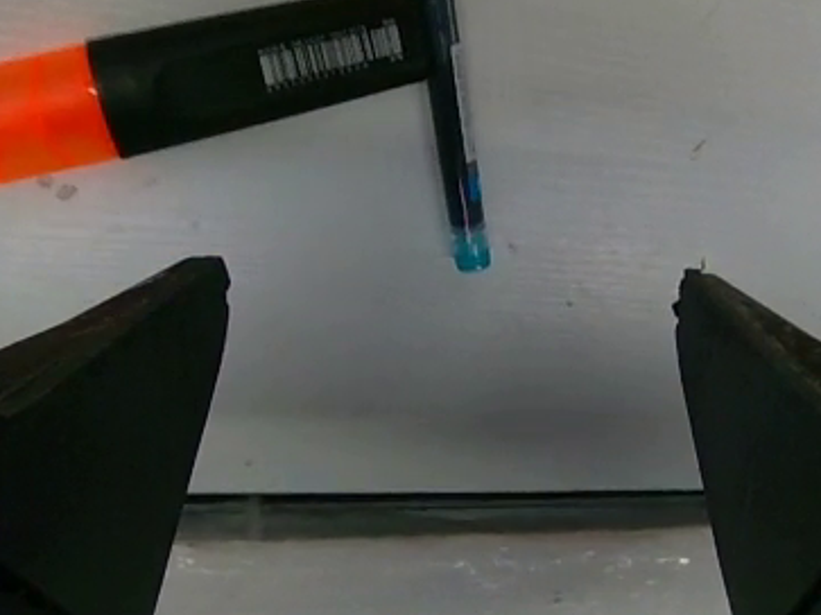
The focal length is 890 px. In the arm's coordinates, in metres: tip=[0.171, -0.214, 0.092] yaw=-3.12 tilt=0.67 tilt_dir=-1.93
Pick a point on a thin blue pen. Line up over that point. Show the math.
Thin blue pen: at (442, 37)
Spot straight below the gripper: (368, 170)
Offset right in the picture ≈ 0.017 m
Offset up in the picture ≈ 0.034 m
Picture right, in the arm's axes = (cos(yaw), sin(yaw)) = (cos(-3.12), sin(-3.12)) = (-1.000, -0.022)
Picture up, in the arm's axes = (-sin(yaw), cos(yaw)) = (0.022, -1.000)
Move = offset right × picture right + offset up × picture up = 0.017 × (-1.000, -0.022) + 0.034 × (0.022, -1.000) = (-0.016, -0.034) m
Target = tip + move = (0.171, -0.214) + (-0.016, -0.034) = (0.155, -0.248) m
Length of the move = √((-0.016)² + (-0.034)²) = 0.038 m
Already lined up (within 0.02 m)? 0.038 ≥ 0.02, so no
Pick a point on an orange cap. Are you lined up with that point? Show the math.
Orange cap: at (30, 114)
Spot straight below the gripper: (368, 170)
Offset right in the picture ≈ -0.075 m
Offset up in the picture ≈ 0.021 m
Picture right, in the arm's axes = (cos(yaw), sin(yaw)) = (cos(-3.12), sin(-3.12)) = (-1.000, -0.022)
Picture up, in the arm's axes = (-sin(yaw), cos(yaw)) = (0.022, -1.000)
Move = offset right × picture right + offset up × picture up = -0.075 × (-1.000, -0.022) + 0.021 × (0.022, -1.000) = (0.075, -0.019) m
Target = tip + move = (0.171, -0.214) + (0.075, -0.019) = (0.246, -0.233) m
Length of the move = √(0.075² + (-0.019)²) = 0.077 m
Lined up (within 0.02 m)? 0.077 ≥ 0.02, so no
